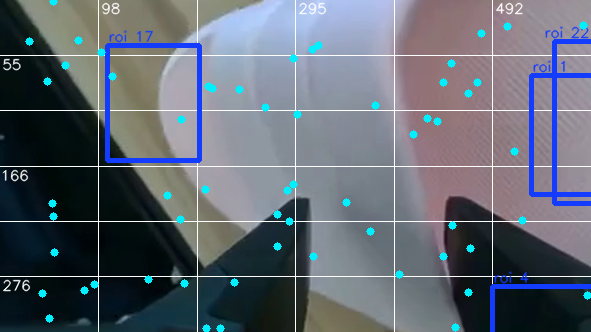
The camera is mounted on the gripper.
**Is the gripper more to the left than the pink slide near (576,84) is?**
yep

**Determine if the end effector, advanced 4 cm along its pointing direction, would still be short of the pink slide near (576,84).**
nope

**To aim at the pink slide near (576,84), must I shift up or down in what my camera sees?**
up

